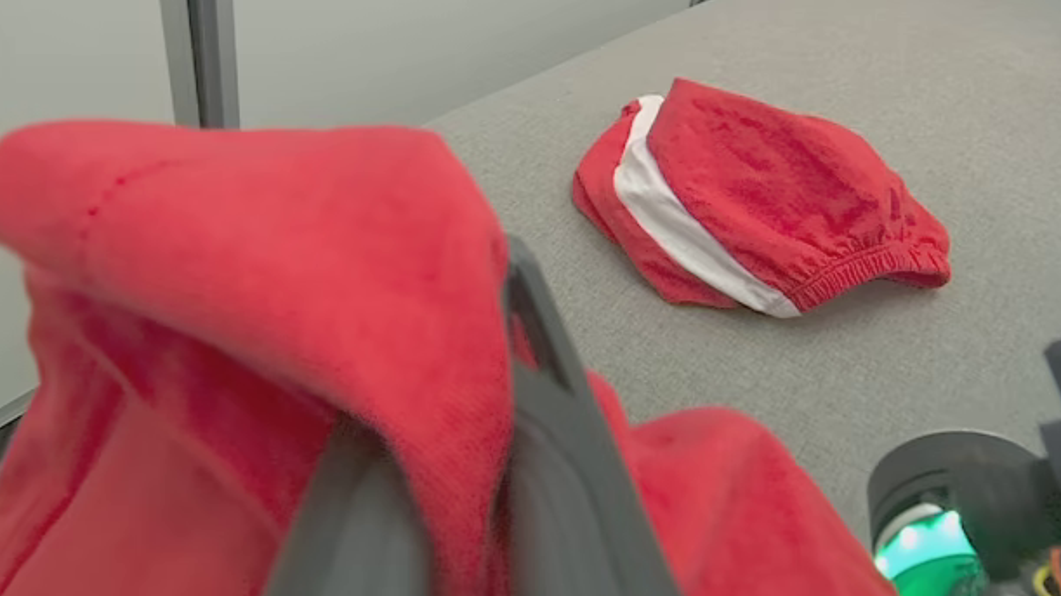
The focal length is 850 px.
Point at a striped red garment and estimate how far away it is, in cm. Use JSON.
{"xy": [766, 193], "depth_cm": 46.9}
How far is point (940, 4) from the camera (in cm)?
94.7
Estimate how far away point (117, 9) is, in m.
0.683
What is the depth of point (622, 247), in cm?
50.3
